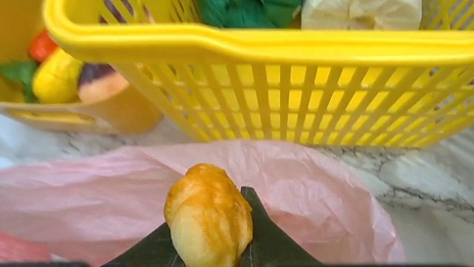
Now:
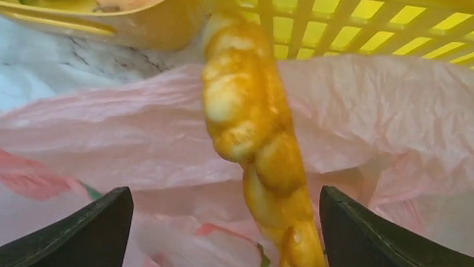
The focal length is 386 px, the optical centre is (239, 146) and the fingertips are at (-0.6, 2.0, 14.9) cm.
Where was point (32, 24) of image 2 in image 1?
[37, 123]
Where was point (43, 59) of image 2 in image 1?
[46, 150]
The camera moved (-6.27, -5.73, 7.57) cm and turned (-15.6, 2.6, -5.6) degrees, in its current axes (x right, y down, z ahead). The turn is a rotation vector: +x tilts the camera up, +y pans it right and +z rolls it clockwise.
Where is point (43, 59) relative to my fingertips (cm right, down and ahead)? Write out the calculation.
Same point in image 1: (46, 150)
Lens distortion: small
Without the rotation = (46, 150) rotated by (15.6, -2.6, 5.6) degrees = (21, 20)
Parallax in y = 20 - 59 = -39 px
Pixels from centre = 20 - 146 = -126 px
Depth = (focal length * move down - pixels from centre * move ahead) / parallax = (386 * (-5.73) - (-126) * 7.57) / (-39) = (-2211.78 - (-953.82)) / (-39) = -1257.96 / (-39) = 32.3 cm
Right of the camera ~ -16.6 cm
Down from the camera ~ -7.3 cm
From the fingertips = (right, down, depth) - fingertips = (-16.6, -7.3, 32.3) - (-0.6, 2.0, 14.9) = (-16.0, -9.3, 17.4) cm
Between the fingers? no
